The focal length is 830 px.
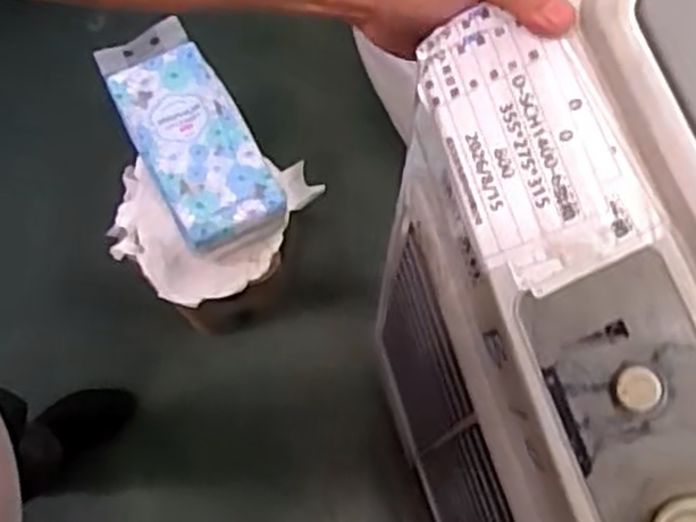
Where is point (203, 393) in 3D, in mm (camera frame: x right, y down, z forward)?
(-263, 241, 1521)

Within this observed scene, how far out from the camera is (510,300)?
0.431 metres

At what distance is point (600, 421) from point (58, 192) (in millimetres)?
1476

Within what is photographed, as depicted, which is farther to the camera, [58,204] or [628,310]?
[58,204]

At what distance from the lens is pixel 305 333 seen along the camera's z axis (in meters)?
1.567

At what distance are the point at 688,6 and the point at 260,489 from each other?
3.939 feet

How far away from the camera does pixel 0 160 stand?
1677 mm

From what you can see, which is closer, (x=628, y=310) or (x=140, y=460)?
(x=628, y=310)

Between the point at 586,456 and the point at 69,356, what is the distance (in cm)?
131.5

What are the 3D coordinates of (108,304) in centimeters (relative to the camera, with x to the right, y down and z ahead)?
(-46.3, 8.4, 160.7)

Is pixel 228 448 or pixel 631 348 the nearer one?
pixel 631 348

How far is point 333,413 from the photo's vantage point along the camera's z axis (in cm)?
146.3

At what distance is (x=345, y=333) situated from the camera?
61.00 inches

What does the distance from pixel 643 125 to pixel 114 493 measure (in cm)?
125.7

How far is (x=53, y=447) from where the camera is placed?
4.792 feet

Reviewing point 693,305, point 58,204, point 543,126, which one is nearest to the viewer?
point 693,305

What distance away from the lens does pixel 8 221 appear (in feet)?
5.391

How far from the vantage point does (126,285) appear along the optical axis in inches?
64.06

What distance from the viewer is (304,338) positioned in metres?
1.562

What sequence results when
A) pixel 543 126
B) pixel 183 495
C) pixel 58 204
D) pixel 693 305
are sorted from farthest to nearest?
pixel 58 204, pixel 183 495, pixel 543 126, pixel 693 305

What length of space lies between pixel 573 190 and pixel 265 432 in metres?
1.138

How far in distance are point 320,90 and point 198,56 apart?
1.219ft

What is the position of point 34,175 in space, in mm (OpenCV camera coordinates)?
(-634, -173, 1678)
